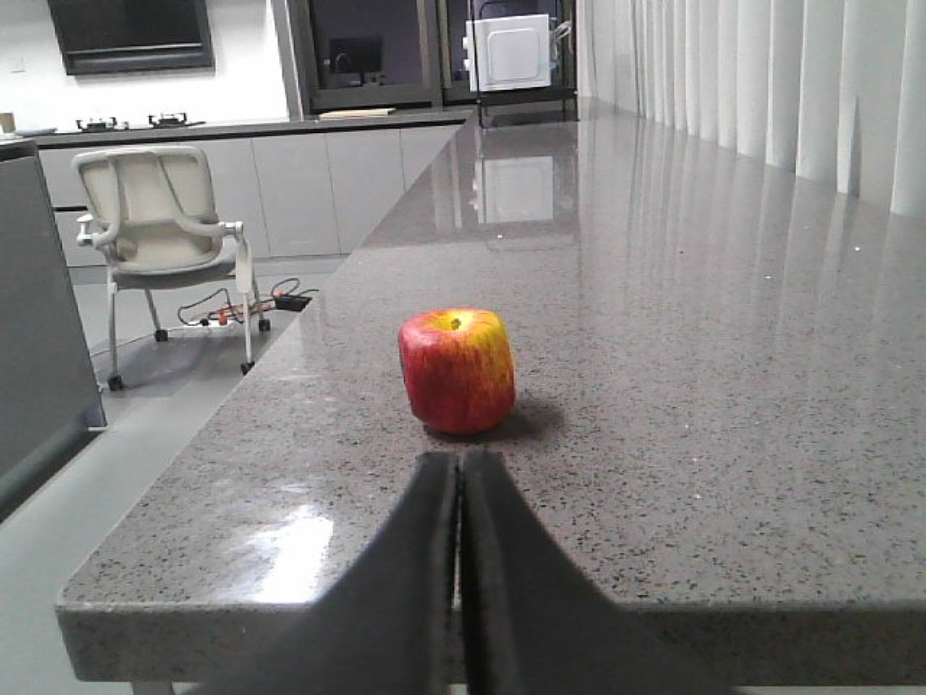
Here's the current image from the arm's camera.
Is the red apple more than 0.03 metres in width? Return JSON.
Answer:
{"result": true}
